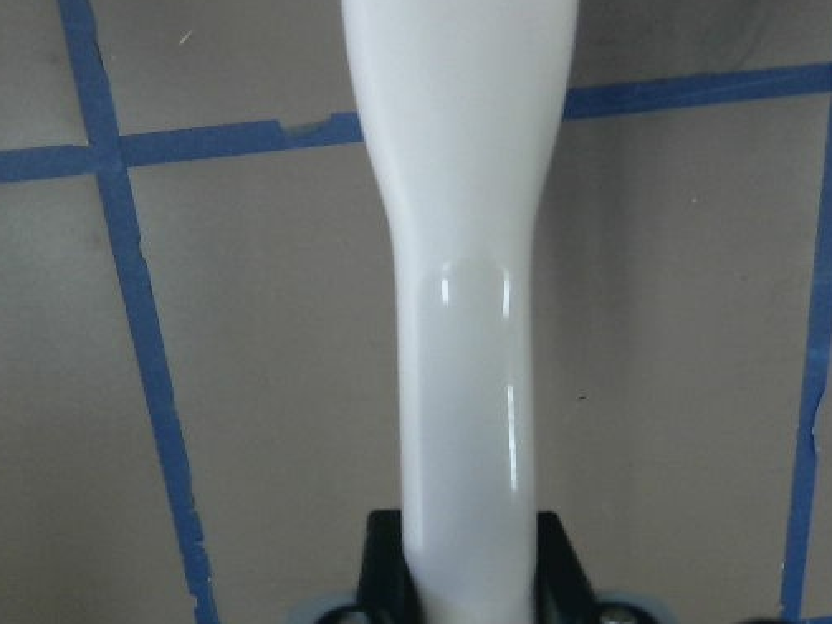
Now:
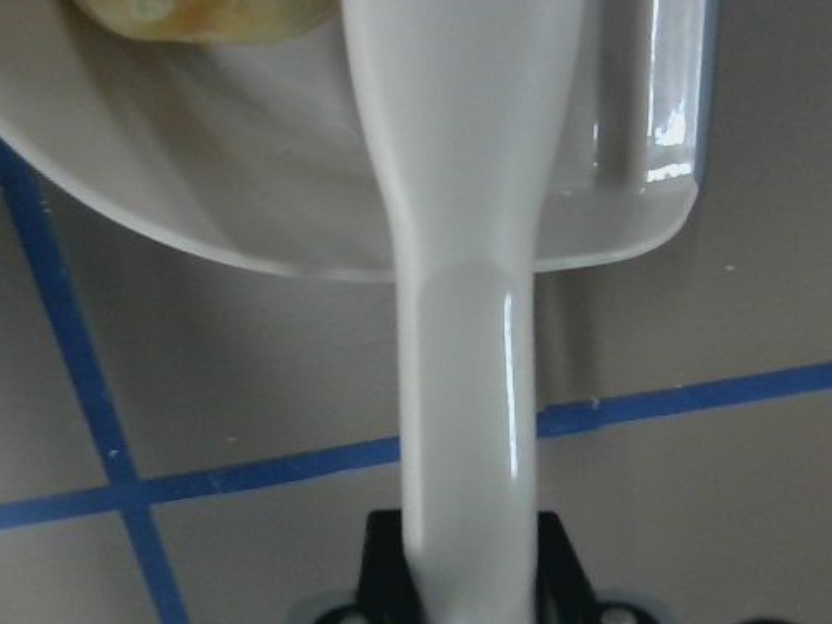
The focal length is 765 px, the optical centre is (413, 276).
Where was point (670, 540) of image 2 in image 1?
out of view
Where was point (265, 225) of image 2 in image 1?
out of view
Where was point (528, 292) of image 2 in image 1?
moved
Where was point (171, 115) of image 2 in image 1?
out of view
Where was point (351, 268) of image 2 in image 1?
out of view
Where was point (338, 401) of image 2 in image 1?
out of view
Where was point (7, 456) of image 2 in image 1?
out of view
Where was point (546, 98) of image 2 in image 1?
moved
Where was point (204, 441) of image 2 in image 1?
out of view
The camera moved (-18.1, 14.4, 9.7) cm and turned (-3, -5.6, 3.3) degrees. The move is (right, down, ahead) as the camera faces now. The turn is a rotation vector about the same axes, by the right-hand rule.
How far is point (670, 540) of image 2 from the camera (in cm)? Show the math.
Same point in image 1: out of view, so can't triangulate
Estimated depth ≈ 26.2 cm
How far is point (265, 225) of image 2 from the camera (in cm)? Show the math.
Same point in image 1: out of view, so can't triangulate
Estimated depth ≈ 17.5 cm
